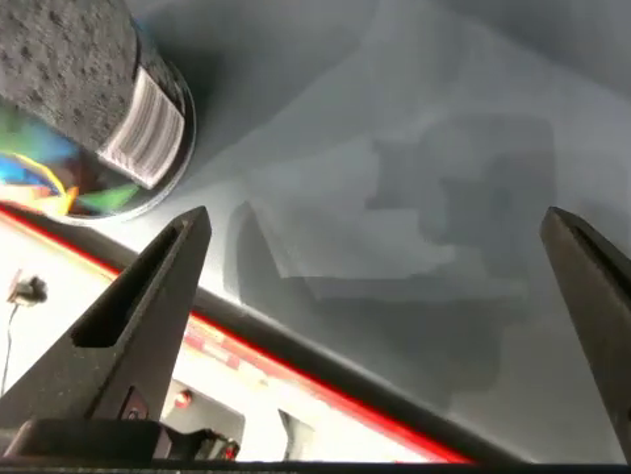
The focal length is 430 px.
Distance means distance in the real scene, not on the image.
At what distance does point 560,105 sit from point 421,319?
3.84 inches

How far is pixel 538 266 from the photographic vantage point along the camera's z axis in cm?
15.3

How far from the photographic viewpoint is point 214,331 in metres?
0.150

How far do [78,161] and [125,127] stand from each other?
16 millimetres

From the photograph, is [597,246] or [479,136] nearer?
[597,246]

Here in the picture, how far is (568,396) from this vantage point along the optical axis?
0.147 meters

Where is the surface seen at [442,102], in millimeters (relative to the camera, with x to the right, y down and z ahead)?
(48, -51, 160)

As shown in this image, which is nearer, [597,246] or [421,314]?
[597,246]

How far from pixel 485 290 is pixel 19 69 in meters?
0.143

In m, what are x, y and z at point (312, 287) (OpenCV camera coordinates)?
(-0.001, 0.018, 0.153)

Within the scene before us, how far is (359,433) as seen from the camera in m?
0.147

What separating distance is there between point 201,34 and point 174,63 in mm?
15

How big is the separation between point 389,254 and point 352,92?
0.203 ft

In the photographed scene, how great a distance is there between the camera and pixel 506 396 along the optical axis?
0.148 metres

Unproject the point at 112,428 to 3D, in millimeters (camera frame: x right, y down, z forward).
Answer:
(-30, 28, 65)

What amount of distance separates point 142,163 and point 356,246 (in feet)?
0.243

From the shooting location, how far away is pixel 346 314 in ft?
0.497

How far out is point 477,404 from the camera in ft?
0.484

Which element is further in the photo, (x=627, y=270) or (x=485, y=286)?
(x=485, y=286)

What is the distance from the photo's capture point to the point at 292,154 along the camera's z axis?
15.8 centimetres

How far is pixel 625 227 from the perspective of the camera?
0.154m
